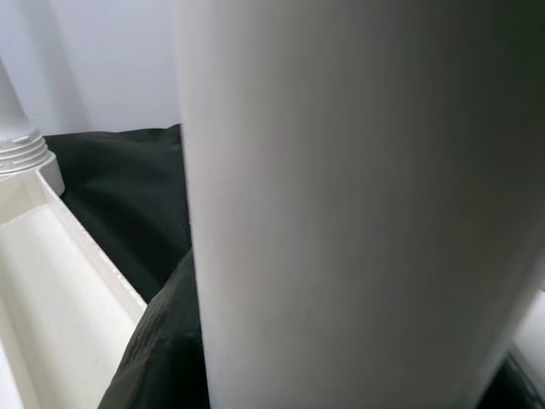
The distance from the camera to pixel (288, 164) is 2 inches.
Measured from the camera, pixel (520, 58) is 2 inches away.
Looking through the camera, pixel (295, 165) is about 2 inches away.
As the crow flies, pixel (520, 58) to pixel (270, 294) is 2 inches.
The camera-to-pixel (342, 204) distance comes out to 2 inches.
